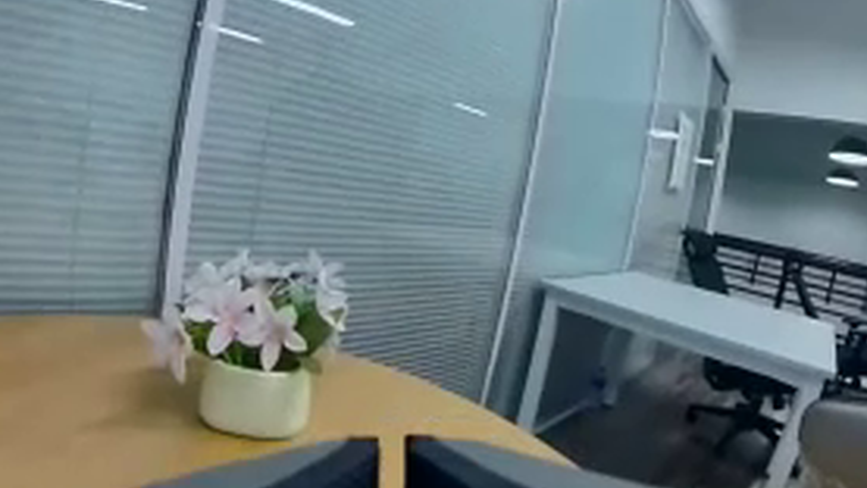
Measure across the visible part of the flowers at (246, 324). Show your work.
Actual span: about 12.6 cm
Edges: (241, 255), (250, 367)
Span in pixels = sqrt((250 - 241)^2 + (367 - 255)^2) = 112 px
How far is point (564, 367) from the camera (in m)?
1.972
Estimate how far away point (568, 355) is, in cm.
196.1
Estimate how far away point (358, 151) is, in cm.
103.8
